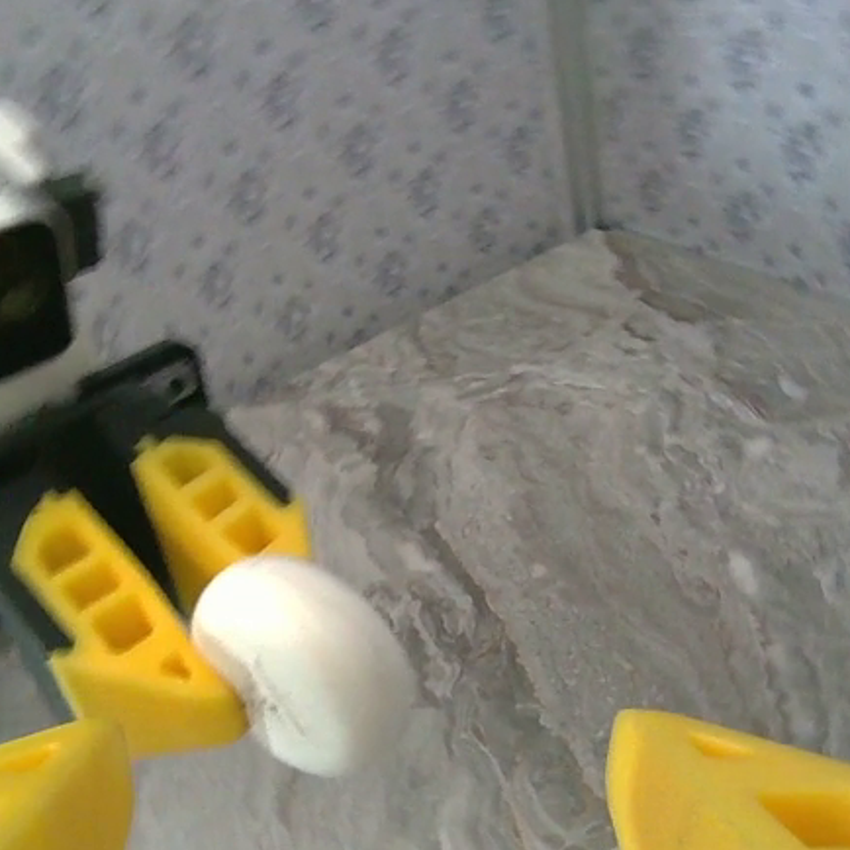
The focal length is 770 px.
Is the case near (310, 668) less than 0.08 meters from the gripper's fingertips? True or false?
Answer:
true
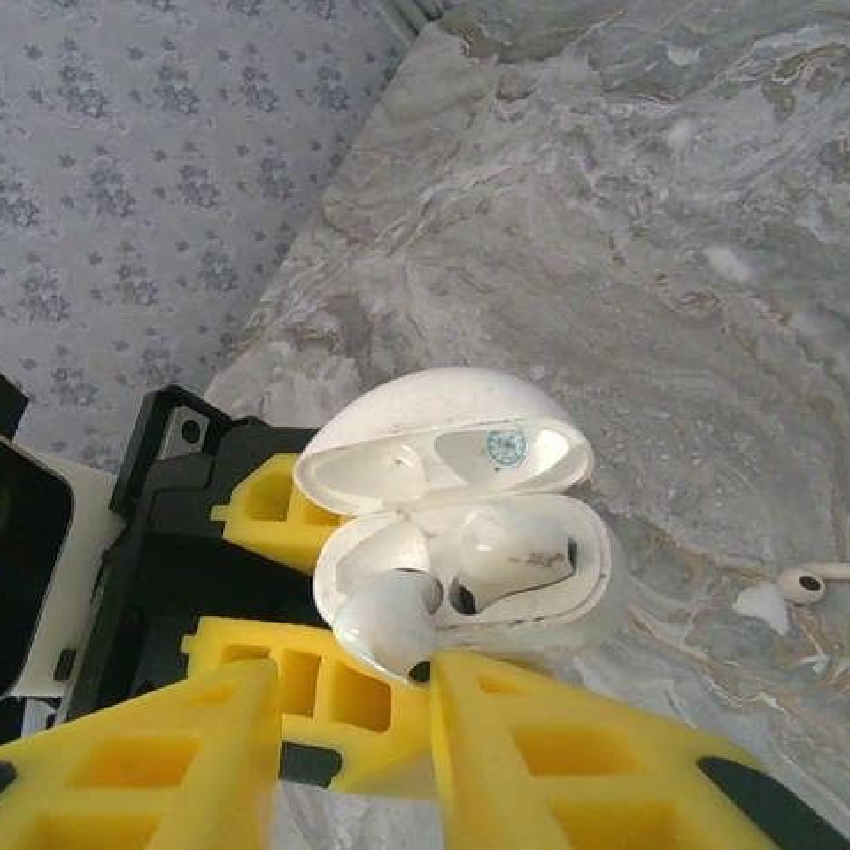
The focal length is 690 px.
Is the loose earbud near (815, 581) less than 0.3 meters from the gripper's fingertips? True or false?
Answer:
true
